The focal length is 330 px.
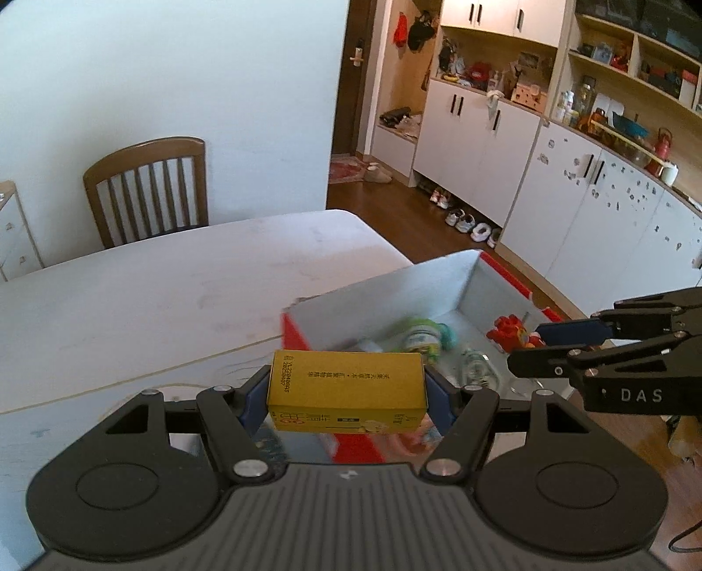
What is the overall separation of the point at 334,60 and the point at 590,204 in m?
1.481

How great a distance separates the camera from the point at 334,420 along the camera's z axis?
13.1cm

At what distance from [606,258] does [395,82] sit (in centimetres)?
236.7

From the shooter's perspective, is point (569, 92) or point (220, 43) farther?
point (569, 92)

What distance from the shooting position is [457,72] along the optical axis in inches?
80.87

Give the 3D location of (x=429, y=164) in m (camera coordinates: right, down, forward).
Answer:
(0.656, -1.028, 2.403)

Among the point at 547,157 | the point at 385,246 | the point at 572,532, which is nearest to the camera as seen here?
the point at 572,532

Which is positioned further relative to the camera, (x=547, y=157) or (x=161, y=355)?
(x=547, y=157)

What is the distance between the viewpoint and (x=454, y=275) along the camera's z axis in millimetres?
422

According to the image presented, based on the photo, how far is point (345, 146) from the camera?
9.936 feet

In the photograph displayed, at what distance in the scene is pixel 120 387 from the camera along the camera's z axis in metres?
0.315

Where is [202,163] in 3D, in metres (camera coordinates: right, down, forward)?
(-0.520, -0.470, 1.034)

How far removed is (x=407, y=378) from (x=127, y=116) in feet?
3.931

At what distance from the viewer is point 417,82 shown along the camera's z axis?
2.466 meters

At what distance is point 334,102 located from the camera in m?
1.171

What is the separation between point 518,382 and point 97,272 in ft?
2.240

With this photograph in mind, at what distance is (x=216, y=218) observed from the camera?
1249mm

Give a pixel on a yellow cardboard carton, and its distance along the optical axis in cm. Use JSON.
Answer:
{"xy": [347, 388], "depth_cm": 13.0}
